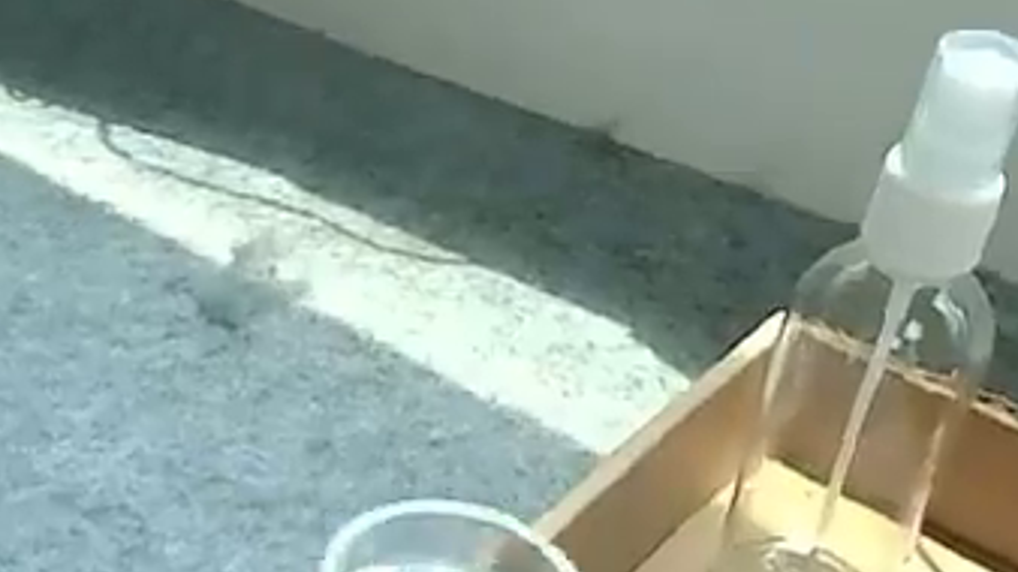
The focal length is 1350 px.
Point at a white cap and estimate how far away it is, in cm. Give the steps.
Position in the image: (941, 188)
Endpoints: (907, 278), (996, 35)
Span in pixels = √((996 − 907)² + (278 − 35)²) = 259 px
True span ≈ 4.6 cm
Depth = focal length × true span ÷ span in pixels = 1350 × 4.6 ÷ 259 = 24.0 cm
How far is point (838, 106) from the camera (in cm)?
45.5
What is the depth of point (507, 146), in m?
0.498
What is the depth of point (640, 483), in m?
0.309
